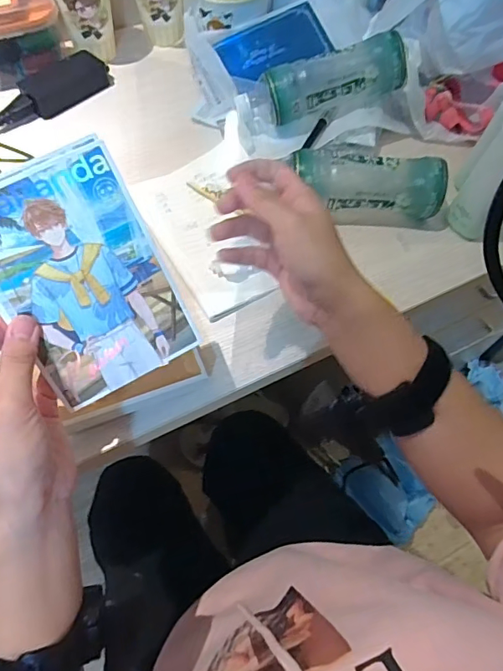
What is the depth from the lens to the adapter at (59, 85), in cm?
62.0
